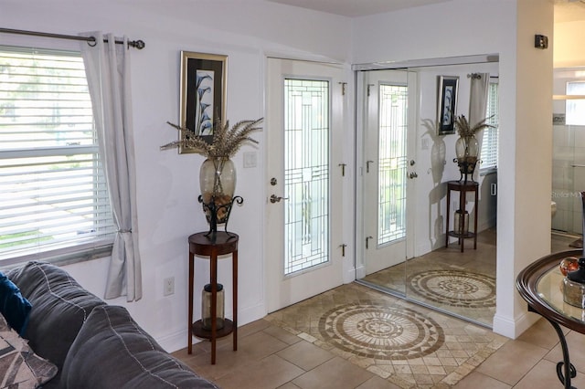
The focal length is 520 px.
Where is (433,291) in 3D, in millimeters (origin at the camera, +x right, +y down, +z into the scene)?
(1155, 796, 4227)

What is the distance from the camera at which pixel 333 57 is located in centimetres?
434

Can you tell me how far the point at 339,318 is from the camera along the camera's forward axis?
396cm

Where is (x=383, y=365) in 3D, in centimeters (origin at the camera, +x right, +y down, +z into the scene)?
(57, 107, 322)

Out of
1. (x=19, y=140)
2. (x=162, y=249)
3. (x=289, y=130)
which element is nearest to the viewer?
(x=19, y=140)

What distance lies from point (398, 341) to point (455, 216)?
1.14 meters

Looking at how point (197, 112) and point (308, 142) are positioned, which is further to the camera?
point (308, 142)

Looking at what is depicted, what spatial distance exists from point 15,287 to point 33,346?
0.30m

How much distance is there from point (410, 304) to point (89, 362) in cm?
317

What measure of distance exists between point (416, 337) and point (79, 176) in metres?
2.47

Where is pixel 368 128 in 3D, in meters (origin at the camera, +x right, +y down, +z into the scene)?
(0.68, -0.59, 4.57)

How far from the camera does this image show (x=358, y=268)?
478cm

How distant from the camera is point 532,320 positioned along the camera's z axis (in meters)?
3.79

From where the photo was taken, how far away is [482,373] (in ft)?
10.2

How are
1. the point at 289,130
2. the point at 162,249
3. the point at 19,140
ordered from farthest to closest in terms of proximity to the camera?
the point at 289,130, the point at 162,249, the point at 19,140

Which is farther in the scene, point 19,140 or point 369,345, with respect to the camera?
point 369,345

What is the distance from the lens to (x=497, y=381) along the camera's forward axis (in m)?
3.03

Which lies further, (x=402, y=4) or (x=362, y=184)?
(x=362, y=184)

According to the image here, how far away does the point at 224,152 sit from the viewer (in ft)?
10.5

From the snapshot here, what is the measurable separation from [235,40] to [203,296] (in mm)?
1763

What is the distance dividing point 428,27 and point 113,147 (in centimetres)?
248

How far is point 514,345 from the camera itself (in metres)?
3.49

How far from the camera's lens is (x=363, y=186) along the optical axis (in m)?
4.66
